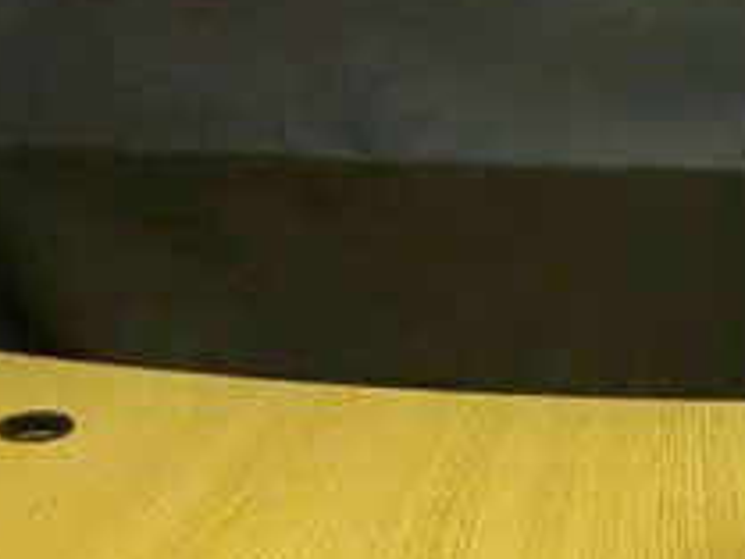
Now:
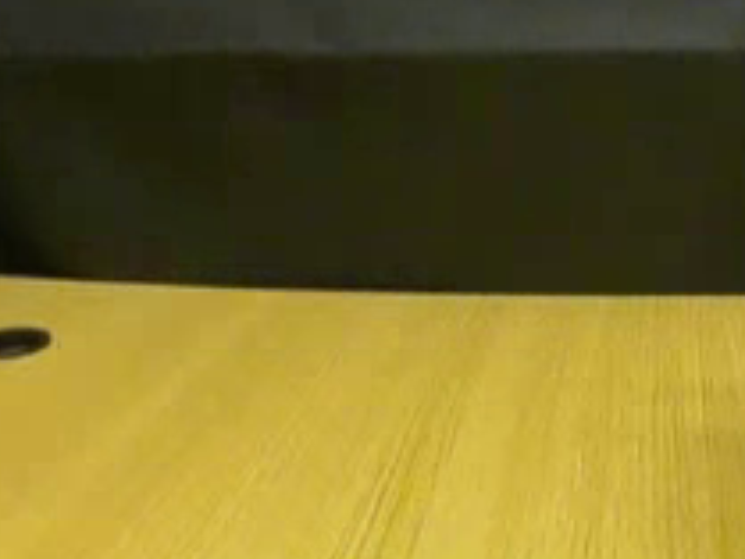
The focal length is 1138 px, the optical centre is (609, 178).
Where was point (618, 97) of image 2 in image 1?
[631, 207]
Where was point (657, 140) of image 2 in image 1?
[667, 253]
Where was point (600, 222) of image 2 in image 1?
[609, 326]
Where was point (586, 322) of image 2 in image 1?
[594, 424]
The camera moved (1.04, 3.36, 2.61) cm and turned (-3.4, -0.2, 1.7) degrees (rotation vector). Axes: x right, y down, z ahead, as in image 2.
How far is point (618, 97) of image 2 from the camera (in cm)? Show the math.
Same point in image 1: (631, 207)
Lens distortion: too large to triangulate
Estimated depth ~ 70.6 cm
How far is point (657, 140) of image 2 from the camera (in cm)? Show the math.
Same point in image 1: (667, 253)
Lens distortion: too large to triangulate
Estimated depth ~ 71.0 cm
